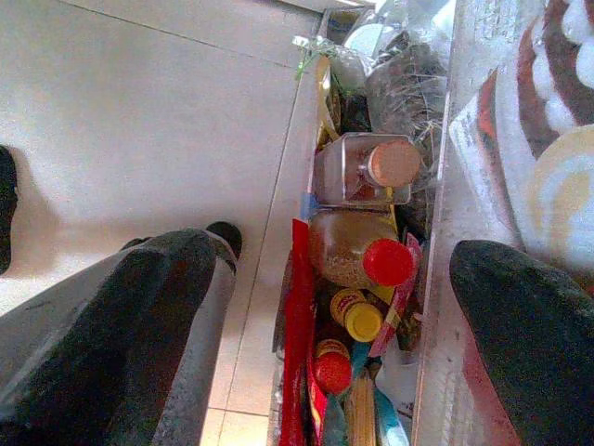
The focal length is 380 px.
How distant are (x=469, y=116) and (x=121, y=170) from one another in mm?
577

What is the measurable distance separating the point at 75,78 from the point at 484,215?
0.643 meters

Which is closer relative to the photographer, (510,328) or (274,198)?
(510,328)

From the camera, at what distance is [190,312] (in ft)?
0.289

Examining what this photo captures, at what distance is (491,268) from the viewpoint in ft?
0.271

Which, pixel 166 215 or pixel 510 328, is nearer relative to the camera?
pixel 510 328

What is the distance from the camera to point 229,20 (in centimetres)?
60.3

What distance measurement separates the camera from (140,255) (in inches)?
2.83

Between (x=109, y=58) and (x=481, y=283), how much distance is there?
651 mm

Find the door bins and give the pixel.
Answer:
[441,186]

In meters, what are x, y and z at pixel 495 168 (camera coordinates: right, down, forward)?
(0.061, -0.016, 0.115)

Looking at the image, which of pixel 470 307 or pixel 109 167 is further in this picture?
pixel 109 167

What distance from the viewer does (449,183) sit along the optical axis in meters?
0.142

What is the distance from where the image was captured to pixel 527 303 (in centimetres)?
7.1

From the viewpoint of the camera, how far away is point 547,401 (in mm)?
67

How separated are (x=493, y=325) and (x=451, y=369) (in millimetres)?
45

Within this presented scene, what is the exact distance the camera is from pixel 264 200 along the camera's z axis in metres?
0.641

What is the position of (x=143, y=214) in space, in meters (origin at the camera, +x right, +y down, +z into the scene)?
(-0.252, -0.008, 0.609)
